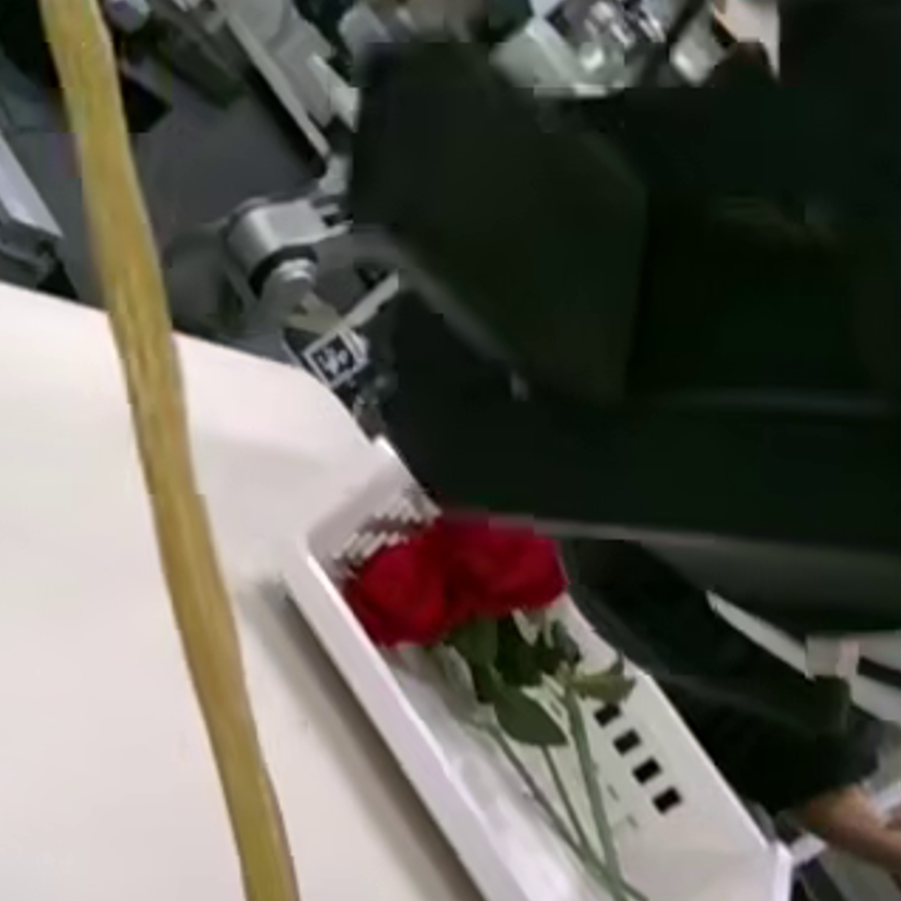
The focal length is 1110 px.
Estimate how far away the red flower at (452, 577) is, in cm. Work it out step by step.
Real size ≈ 6.8 cm
Endpoints: (434, 522), (466, 619)
Size in the image = √((466 - 434)² + (619 - 522)²) = 102 px
Distance from the camera = focal length · real size / size in the image = 1110 · 6.8 / 102 = 74.0 cm
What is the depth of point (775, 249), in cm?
13.9
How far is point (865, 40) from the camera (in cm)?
17.0
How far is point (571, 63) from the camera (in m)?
2.151
